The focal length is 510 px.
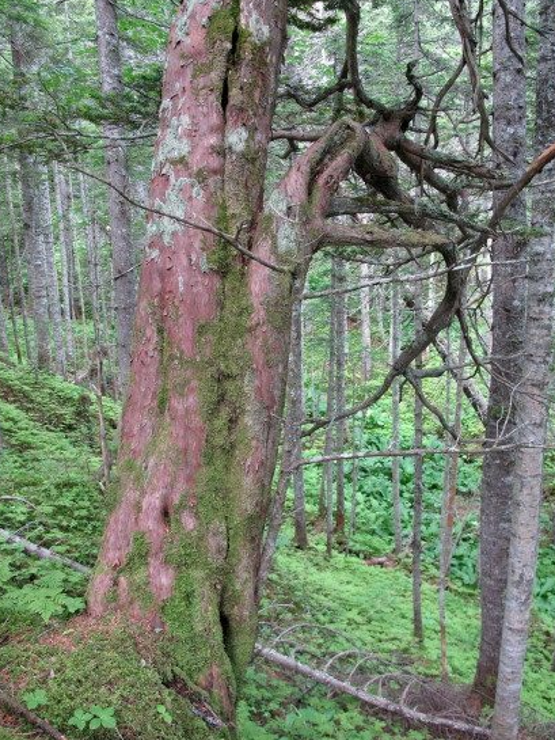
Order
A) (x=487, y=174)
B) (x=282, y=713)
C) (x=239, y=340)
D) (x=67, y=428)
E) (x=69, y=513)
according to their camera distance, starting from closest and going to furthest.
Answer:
(x=239, y=340) < (x=487, y=174) < (x=282, y=713) < (x=69, y=513) < (x=67, y=428)

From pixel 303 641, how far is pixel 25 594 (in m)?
4.23

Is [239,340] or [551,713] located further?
[551,713]

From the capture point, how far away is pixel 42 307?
43.1ft

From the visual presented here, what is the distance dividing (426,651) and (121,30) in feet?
33.3

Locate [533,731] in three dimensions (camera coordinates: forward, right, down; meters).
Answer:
(5.33, 2.61, 3.67)

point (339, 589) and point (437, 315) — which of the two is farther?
point (339, 589)

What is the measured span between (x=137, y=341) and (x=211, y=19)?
1656mm

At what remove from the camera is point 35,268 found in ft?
42.0

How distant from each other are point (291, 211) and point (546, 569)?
9992mm

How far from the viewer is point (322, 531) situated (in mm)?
10973

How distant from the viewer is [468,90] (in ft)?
21.5

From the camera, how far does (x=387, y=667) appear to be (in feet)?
19.4

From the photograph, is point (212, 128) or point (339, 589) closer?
point (212, 128)

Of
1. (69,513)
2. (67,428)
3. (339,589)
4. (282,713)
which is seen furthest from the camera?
(67,428)

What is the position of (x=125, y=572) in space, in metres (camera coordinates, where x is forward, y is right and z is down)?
(2.34, -0.69, 0.91)

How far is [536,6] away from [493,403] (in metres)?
11.7

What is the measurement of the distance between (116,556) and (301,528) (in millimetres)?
7775

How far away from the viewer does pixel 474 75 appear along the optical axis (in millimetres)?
3050

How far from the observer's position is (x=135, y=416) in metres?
2.51

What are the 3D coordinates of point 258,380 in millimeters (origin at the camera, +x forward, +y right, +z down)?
(2517, -94, 52)

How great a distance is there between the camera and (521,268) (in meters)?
5.01

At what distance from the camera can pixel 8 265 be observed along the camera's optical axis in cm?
2263
